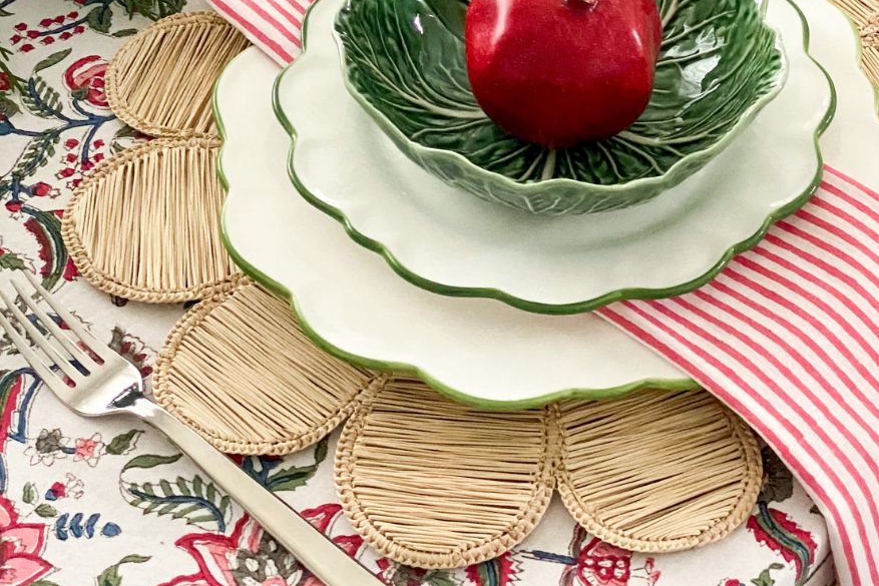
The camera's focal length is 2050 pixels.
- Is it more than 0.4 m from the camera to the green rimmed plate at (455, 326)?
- Yes.
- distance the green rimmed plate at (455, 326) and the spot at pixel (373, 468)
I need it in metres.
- A string stretched from the green rimmed plate at (455, 326) to the spot at pixel (373, 468) would measure 0.061 m.
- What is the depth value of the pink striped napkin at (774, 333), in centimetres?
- The pink striped napkin at (774, 333) has a depth from the camera of 78.1 cm.
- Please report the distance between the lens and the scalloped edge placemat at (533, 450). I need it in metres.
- The scalloped edge placemat at (533, 450) appears at a camera distance of 0.774 m.
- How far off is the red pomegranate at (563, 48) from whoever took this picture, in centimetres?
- The camera is separated from the red pomegranate at (563, 48) by 77.6 cm.
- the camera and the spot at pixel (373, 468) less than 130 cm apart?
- Yes.
